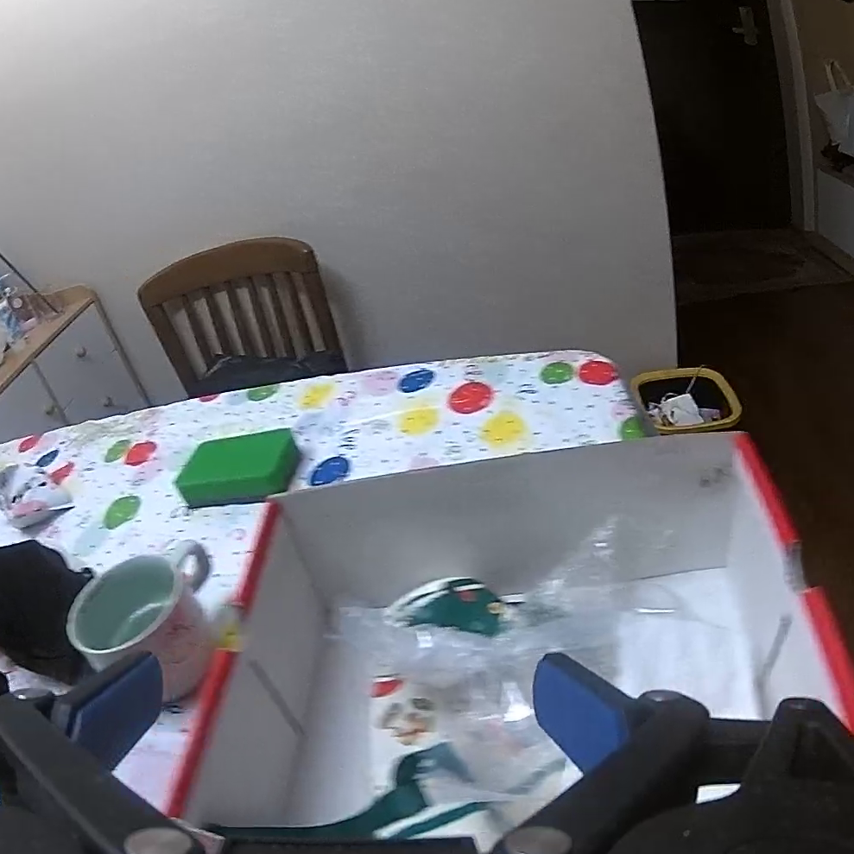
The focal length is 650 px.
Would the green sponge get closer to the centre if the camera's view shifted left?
Yes.
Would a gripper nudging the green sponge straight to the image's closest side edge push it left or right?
Left.
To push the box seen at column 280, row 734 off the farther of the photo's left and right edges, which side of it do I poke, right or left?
Left.
